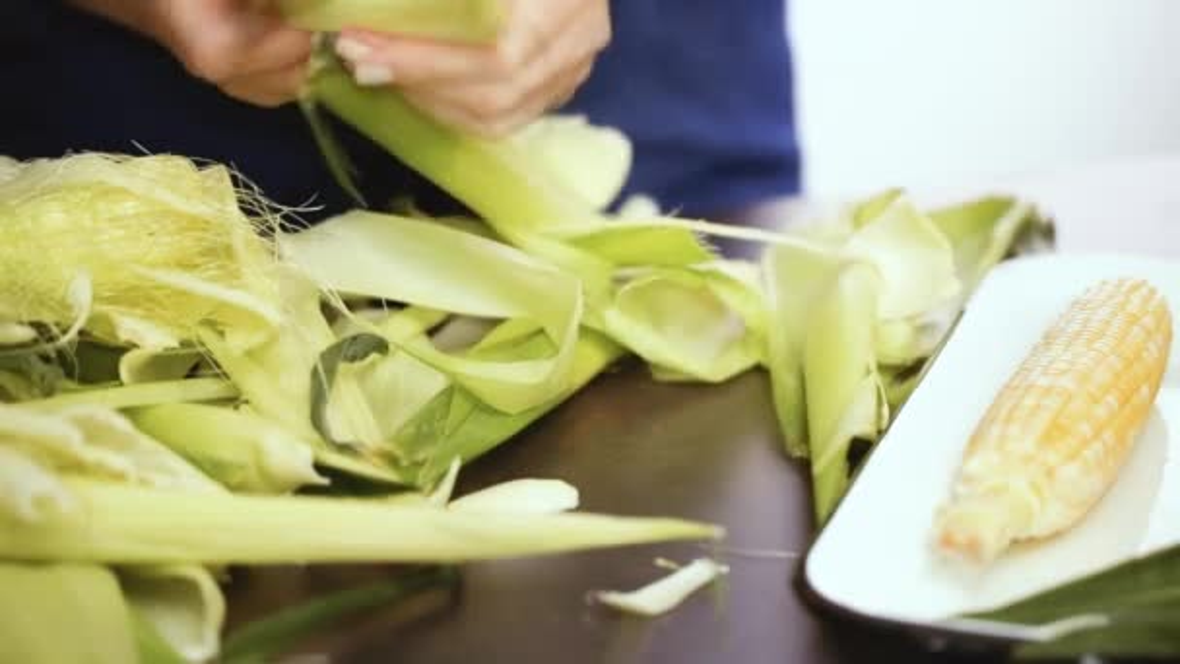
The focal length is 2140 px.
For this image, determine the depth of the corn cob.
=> approximately 0.875 meters
